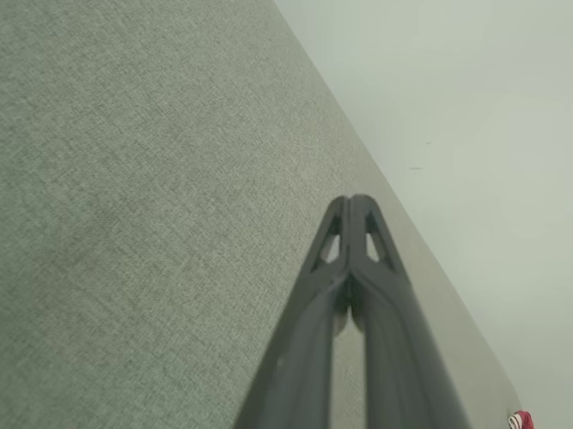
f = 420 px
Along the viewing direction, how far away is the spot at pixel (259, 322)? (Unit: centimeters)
About 22 cm.
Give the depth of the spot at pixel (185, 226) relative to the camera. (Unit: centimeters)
Estimated at 20 cm.
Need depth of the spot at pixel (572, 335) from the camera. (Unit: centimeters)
Roughly 77 cm from the viewpoint.
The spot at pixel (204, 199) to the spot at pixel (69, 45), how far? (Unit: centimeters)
9 cm
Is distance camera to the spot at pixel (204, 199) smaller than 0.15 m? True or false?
False.
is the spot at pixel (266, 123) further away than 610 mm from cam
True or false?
False.
